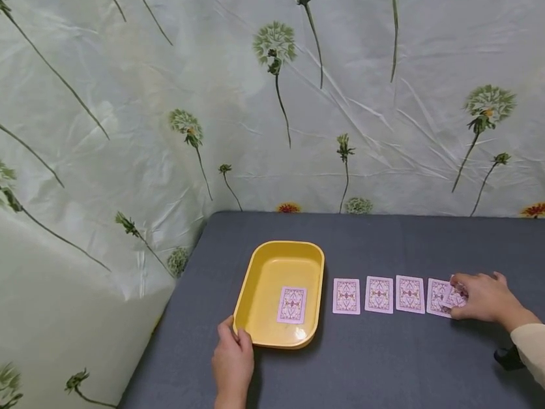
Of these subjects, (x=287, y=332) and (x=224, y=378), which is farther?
(x=287, y=332)

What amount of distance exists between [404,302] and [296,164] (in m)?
0.41

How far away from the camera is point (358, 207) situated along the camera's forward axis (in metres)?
0.80

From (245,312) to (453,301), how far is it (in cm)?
41.7

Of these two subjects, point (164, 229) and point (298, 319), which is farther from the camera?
point (164, 229)

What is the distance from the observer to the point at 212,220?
2.984 feet

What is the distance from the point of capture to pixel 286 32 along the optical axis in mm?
505

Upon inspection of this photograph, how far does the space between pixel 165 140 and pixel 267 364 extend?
0.55 m

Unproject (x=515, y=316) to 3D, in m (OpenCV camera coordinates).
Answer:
(0.382, 0.196, 0.449)

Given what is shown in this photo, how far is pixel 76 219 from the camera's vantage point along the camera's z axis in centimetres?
52.6

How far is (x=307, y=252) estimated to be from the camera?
0.70 meters

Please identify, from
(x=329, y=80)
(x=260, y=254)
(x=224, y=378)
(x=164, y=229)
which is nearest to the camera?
(x=224, y=378)

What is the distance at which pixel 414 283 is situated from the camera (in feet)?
2.09

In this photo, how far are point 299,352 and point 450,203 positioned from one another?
0.52 metres

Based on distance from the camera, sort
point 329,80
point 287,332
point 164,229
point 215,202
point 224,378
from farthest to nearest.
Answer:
point 215,202
point 164,229
point 287,332
point 329,80
point 224,378

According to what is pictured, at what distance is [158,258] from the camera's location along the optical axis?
29.53 inches

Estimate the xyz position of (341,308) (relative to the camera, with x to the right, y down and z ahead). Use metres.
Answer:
(0.146, 0.241, 0.636)

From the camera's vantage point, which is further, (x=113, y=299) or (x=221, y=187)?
(x=221, y=187)

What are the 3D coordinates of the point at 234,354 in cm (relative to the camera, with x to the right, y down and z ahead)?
(-6.0, 27.2, 51.7)

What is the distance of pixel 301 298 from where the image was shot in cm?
66.3

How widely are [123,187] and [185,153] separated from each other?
0.574 ft

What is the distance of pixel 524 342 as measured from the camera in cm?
40.4

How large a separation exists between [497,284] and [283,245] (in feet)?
1.38
